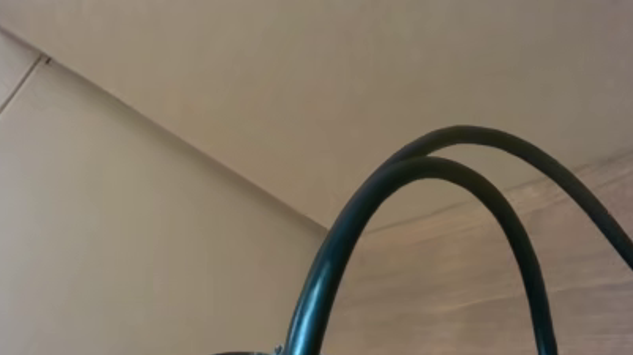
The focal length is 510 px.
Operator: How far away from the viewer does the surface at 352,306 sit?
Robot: 91.8 cm
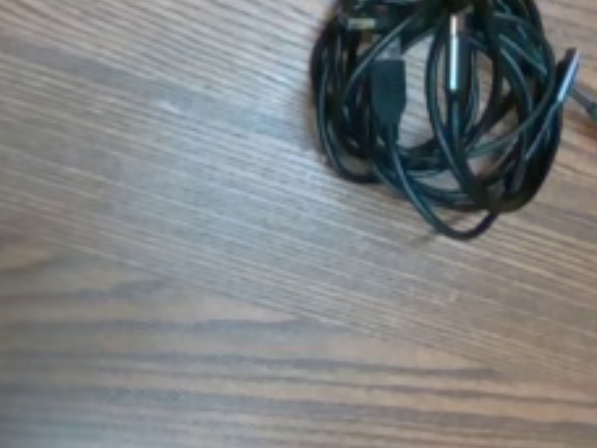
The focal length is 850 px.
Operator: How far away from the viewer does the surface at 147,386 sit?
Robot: 41.1 cm
